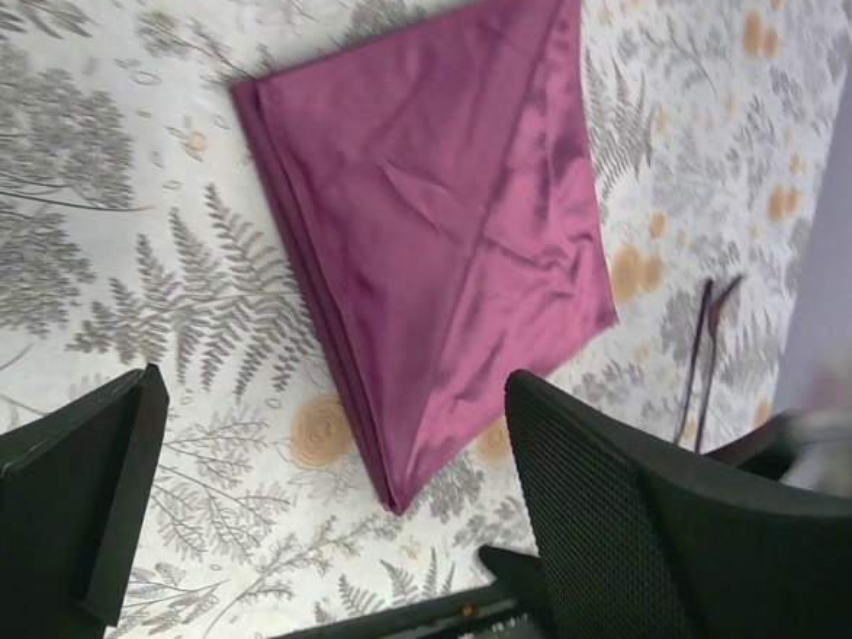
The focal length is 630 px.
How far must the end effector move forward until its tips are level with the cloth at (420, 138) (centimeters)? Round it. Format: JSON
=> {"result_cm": 19}
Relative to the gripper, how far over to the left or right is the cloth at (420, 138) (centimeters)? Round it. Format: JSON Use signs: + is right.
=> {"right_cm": 4}
